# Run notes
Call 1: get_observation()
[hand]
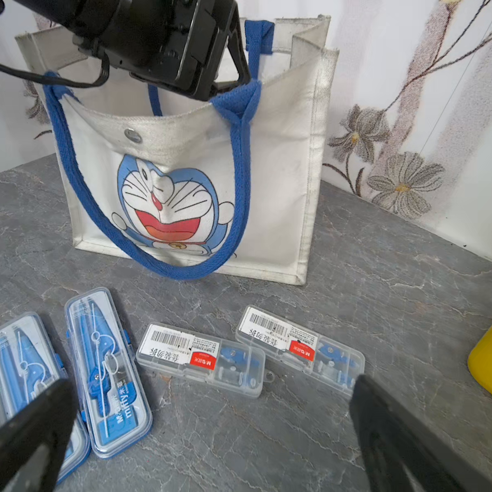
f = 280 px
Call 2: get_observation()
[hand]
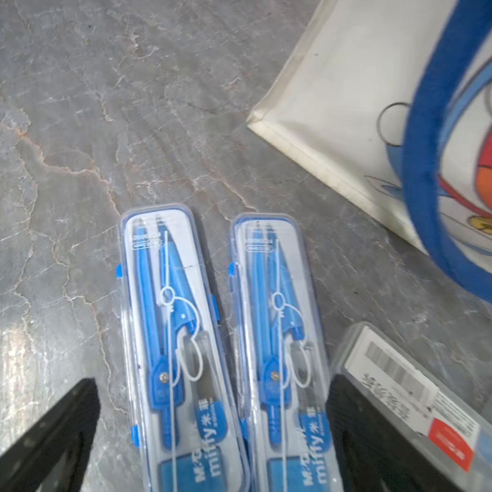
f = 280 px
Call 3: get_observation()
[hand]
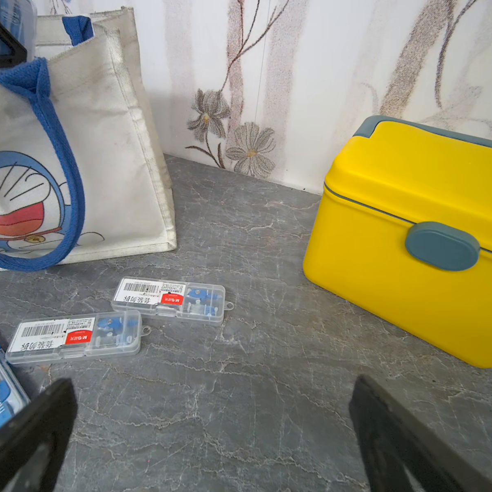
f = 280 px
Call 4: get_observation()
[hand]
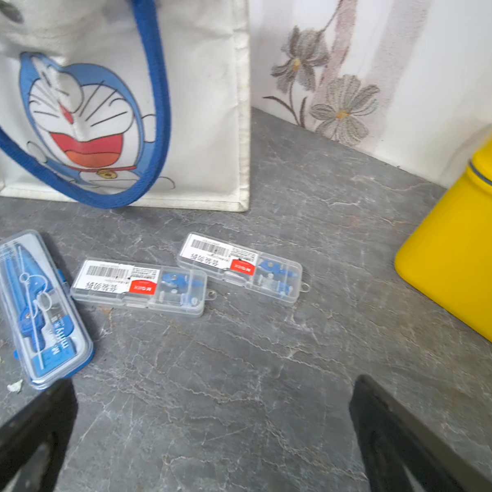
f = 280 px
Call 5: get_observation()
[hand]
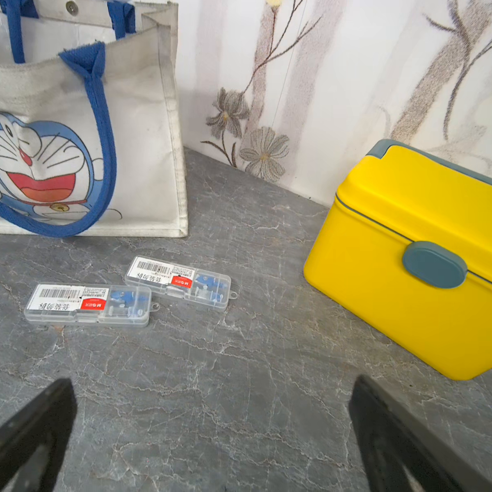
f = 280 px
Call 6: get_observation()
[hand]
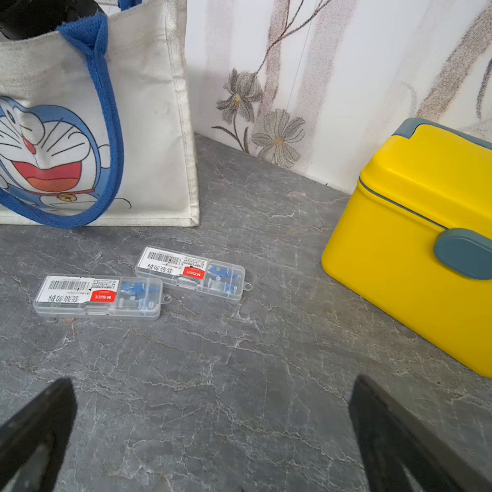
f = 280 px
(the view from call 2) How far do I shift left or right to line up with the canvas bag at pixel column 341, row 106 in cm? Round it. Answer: 8 centimeters right
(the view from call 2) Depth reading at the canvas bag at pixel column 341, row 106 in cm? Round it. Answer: 18 centimeters
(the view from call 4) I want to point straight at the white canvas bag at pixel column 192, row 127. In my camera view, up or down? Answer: Up
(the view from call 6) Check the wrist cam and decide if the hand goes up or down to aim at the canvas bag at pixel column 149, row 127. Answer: Up
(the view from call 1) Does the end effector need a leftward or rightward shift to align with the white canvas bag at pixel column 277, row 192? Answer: Right
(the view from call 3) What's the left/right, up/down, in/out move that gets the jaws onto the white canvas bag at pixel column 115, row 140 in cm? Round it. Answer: 10 centimeters left, 5 centimeters up, 23 centimeters forward
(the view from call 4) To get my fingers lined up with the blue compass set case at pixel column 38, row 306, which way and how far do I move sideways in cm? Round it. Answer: 16 centimeters left
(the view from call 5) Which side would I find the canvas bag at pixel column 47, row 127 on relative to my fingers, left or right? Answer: Left
